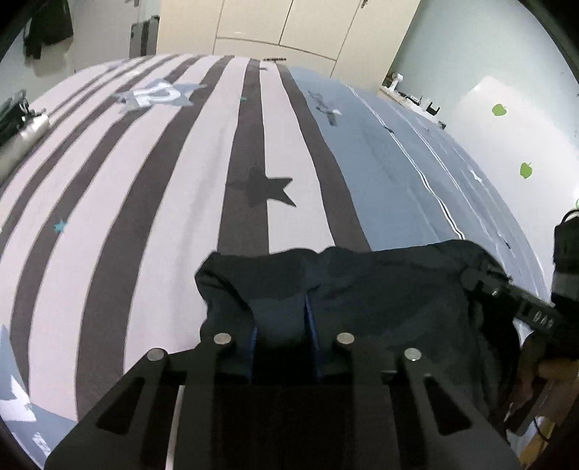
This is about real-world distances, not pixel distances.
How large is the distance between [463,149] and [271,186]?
119.0 centimetres

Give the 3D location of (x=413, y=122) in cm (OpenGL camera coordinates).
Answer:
(47.9, 41.7, -64.9)

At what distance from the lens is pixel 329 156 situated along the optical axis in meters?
0.30

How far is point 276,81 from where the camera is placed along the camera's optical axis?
480 mm

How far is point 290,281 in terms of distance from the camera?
5.31 inches

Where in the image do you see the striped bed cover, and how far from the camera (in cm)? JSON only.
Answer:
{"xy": [163, 199], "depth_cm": 18.3}

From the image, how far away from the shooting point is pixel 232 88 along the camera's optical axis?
38.5 cm

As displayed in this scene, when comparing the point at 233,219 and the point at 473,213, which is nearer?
the point at 233,219

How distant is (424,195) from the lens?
0.32 meters

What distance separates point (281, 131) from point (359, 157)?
0.423ft

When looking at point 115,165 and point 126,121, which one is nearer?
point 115,165

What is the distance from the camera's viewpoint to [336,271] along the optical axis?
154 millimetres

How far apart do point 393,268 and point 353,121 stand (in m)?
0.38

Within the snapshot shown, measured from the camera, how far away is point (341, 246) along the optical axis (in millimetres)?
202

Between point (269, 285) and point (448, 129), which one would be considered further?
point (448, 129)

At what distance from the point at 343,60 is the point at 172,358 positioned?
162.0 centimetres

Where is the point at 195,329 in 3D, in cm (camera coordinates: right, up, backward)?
(-5.7, -6.2, -12.6)

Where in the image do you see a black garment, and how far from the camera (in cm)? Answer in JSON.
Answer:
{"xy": [380, 285], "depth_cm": 15.7}

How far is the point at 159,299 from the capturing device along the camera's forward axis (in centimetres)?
13.2
